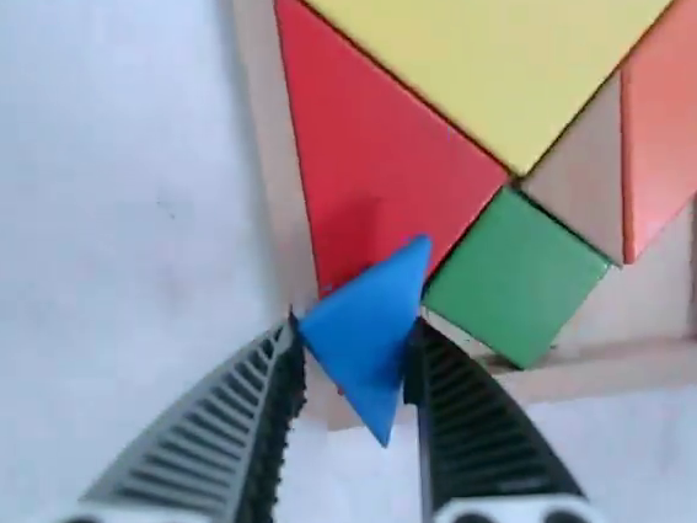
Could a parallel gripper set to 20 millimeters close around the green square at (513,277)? No
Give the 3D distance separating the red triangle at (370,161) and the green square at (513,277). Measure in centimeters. 4.6 centimeters
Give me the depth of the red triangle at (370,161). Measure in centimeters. 13.1 centimeters
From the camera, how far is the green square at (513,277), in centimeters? 13.8 centimeters
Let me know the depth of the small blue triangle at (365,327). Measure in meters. 0.115 meters
